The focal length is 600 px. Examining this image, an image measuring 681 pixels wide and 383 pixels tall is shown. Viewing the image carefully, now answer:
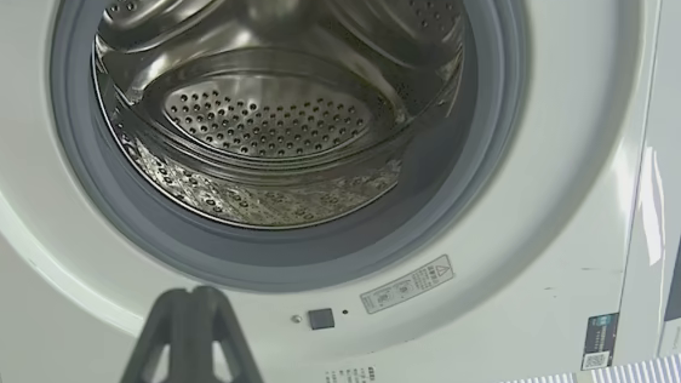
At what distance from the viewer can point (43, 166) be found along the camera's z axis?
0.45 meters

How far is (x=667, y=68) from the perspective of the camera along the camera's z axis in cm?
45.2

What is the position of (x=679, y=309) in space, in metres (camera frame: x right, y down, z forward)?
(0.287, 0.104, 0.566)

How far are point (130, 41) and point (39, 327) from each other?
42.3 cm

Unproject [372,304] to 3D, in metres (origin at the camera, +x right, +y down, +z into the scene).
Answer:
(0.027, 0.103, 0.549)

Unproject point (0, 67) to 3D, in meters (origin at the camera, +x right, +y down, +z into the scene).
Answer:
(-0.249, -0.095, 0.411)

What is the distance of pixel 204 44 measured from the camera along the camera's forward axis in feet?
2.63

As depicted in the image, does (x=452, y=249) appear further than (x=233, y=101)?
No

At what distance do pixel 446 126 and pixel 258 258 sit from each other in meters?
0.19

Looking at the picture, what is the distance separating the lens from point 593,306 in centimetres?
54.7

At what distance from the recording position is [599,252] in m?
0.52

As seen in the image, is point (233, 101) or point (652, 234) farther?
point (233, 101)

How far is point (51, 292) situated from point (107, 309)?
0.05 meters

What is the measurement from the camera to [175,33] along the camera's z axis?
0.78m

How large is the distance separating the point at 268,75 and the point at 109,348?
17.90 inches

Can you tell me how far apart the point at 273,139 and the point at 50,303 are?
46.0cm

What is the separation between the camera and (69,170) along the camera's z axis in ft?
1.50

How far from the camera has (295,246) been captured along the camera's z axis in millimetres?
543

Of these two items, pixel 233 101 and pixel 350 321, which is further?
pixel 233 101

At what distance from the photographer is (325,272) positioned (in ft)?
1.74

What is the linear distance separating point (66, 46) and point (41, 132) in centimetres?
7.3
